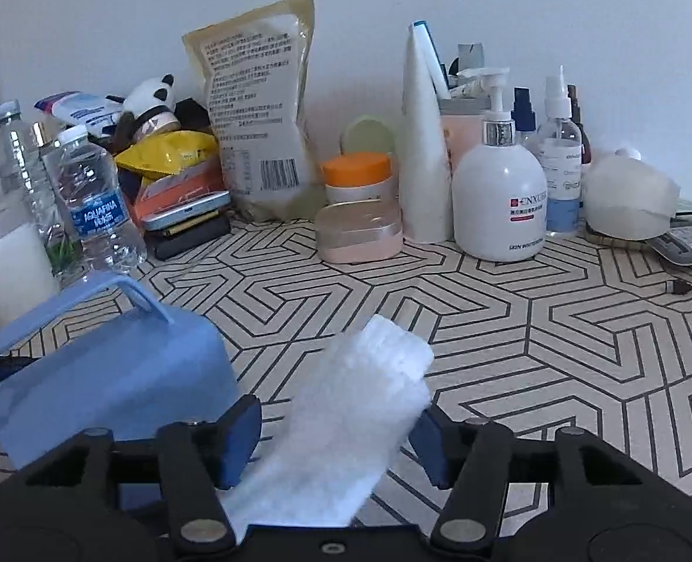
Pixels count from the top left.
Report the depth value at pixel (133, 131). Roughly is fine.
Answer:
That's 44 centimeters.
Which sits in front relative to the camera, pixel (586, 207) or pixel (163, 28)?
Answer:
I'd say pixel (586, 207).
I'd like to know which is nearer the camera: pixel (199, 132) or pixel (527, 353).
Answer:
The nearer one is pixel (527, 353).
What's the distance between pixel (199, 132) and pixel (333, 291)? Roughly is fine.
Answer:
Around 29 centimeters, point to point.
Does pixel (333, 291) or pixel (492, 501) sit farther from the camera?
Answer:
Pixel (333, 291) is the farther one.
